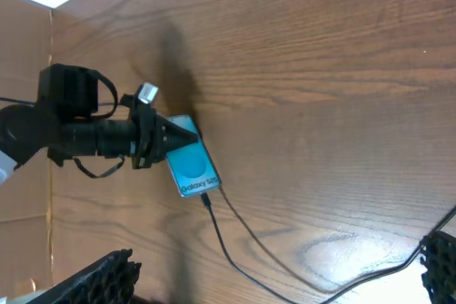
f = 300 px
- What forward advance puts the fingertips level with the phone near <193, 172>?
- Approx. 0.362 meters.
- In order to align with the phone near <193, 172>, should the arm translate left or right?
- Left.
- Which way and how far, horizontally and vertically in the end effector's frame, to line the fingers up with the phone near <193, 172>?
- Left 0.124 meters / down 0.153 meters.
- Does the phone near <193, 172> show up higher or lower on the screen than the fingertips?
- Higher.
